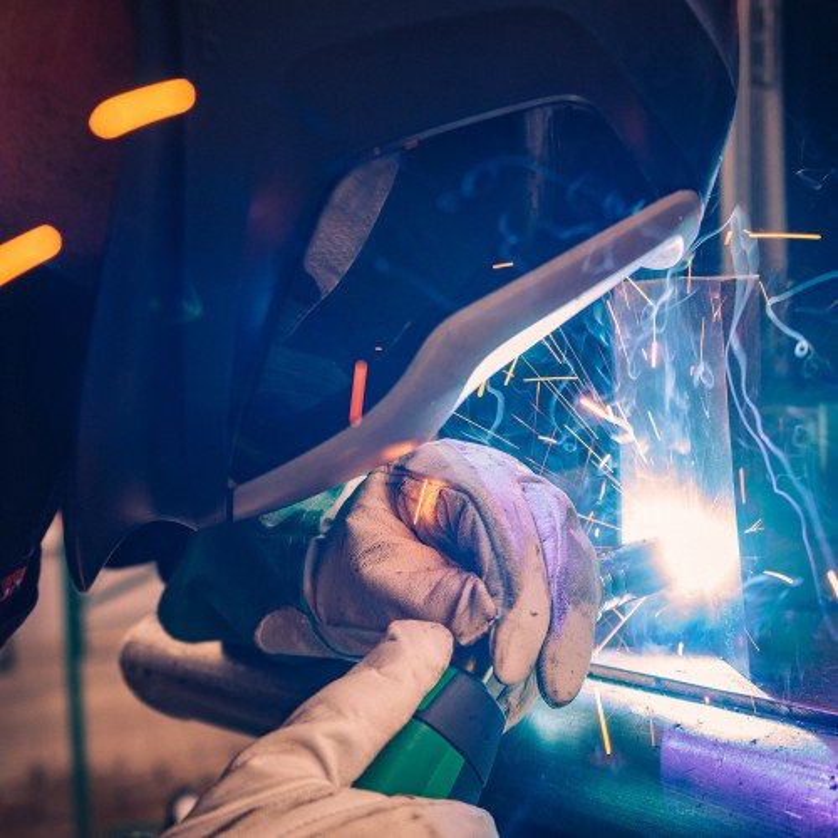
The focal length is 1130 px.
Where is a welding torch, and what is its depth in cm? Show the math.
Position in the image: (473, 706)
Edge pixels: (382, 793), (657, 545)
Span in pixels = sqrt((657 - 382)**2 + (793 - 545)**2) = 370 px
Physical span ~ 14.8 cm
Distance from the camera = focal length * physical span / span in pixels = 1130 * 14.8 / 370 = 45.2 cm
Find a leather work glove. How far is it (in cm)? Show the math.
Position in the image: (458, 570)
Edge pixels: (314, 543), (599, 594)
Span in pixels = sqrt((599 - 314)**2 + (594 - 543)**2) = 290 px
Physical span ~ 13.5 cm
Distance from the camera = focal length * physical span / span in pixels = 1130 * 13.5 / 290 = 52.6 cm
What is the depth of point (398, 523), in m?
0.558
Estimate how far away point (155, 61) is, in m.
0.435
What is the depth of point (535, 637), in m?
0.490
